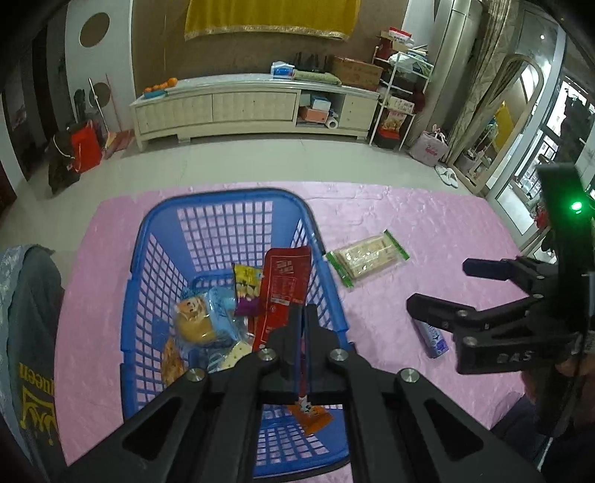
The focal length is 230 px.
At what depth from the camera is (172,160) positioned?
1.115m

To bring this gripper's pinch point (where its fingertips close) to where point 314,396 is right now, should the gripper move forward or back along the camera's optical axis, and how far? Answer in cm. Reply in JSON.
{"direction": "back", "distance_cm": 6.9}

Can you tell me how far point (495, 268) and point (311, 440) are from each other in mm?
255

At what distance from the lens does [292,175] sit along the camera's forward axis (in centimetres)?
114.8

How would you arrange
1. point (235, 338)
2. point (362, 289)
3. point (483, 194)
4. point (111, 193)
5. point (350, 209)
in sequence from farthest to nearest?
point (483, 194) > point (111, 193) > point (350, 209) > point (362, 289) > point (235, 338)

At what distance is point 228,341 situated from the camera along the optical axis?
20.5cm

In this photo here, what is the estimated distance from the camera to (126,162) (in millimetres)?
1078

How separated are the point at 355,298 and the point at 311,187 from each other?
241 mm

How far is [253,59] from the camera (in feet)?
3.759

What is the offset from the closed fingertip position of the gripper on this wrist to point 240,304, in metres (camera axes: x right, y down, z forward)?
(-0.065, 0.025, 0.105)

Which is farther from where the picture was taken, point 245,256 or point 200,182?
point 200,182

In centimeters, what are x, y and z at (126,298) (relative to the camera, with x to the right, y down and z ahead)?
(-13.8, 3.8, 13.8)

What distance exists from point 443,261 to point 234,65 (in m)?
1.688

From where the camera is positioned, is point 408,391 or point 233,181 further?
point 233,181

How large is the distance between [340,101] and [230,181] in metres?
0.926

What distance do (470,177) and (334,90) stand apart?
140.1 centimetres

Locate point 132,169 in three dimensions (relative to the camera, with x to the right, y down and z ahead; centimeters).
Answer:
(-101.9, -48.4, 103.9)

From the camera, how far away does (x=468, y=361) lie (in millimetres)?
73

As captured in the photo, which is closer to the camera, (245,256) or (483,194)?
(245,256)

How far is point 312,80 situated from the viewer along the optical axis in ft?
3.701

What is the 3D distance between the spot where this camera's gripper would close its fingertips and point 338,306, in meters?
0.047

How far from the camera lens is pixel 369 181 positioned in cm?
123.7

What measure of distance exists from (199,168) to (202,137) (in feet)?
1.300

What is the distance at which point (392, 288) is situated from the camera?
329 mm

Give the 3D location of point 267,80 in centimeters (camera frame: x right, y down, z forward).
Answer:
(-20.0, -101.5, 107.9)

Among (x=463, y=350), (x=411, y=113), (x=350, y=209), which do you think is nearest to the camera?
(x=463, y=350)

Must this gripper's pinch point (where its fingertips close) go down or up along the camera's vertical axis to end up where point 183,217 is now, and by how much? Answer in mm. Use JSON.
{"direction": "up", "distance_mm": 69}
